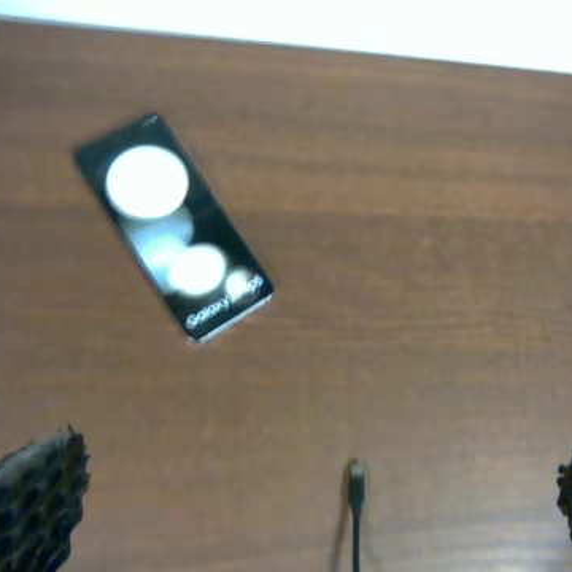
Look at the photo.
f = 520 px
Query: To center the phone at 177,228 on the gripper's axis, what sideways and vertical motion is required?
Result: It's 11.3 cm left and 5.2 cm down.
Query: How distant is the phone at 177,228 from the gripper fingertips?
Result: About 30.4 cm from the phone at 177,228.
